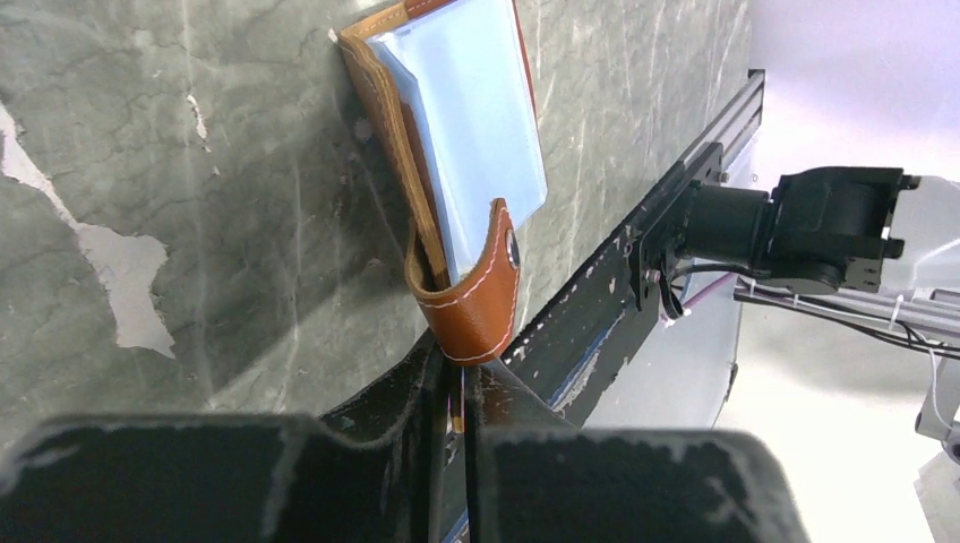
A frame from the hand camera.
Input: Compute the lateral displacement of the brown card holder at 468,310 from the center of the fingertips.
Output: Right: 0.4 centimetres.
